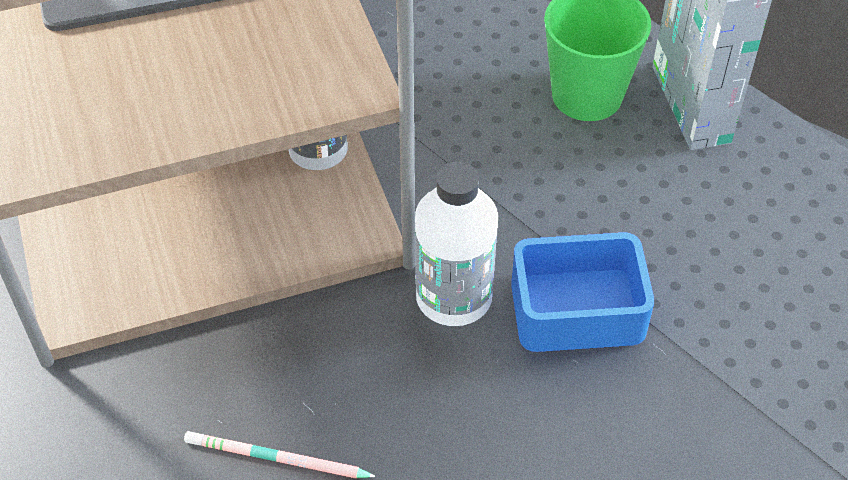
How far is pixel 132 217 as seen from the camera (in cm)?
104.8

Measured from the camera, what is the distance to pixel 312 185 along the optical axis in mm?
1069

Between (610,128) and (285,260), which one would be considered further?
(610,128)

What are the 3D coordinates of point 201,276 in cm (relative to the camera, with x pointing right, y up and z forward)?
(-17.5, -2.9, 101.2)

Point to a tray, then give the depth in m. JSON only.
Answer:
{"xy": [581, 286], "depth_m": 1.018}

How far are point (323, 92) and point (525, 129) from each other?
0.277 metres

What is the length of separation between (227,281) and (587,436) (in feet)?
0.995

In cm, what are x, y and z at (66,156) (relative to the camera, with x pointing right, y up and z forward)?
(-24.0, 5.6, 86.2)

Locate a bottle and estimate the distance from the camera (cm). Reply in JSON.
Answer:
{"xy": [455, 247], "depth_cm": 92.2}

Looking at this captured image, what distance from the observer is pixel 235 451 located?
929mm

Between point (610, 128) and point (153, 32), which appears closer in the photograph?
point (153, 32)

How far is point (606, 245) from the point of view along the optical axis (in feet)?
3.285

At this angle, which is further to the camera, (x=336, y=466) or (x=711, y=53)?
(x=711, y=53)

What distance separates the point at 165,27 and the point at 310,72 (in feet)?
0.386

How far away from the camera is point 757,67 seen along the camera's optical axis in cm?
146.3

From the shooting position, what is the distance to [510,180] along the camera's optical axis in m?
1.089

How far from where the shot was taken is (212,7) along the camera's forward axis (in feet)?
3.121

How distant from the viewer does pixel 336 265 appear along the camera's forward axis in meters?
1.019

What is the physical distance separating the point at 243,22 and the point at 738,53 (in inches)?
15.39
